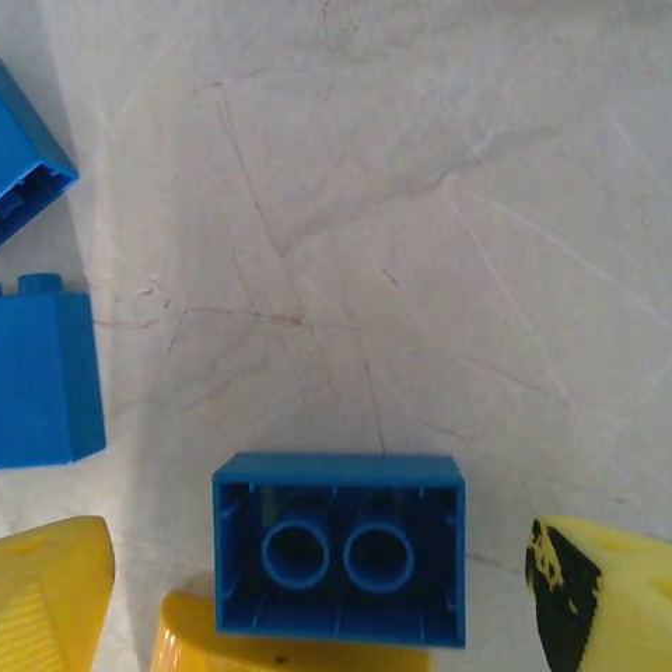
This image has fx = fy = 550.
[request] Suppose a half-photo thumbnail must exclude the yellow brick at <184, 637>. Which half, left or right, should it show?
[reply] right
[request] Would sliding the yellow brick at <184, 637> a little rightward in the image bring it nearer to the upturned blue brick at <339, 546>?
[reply] yes
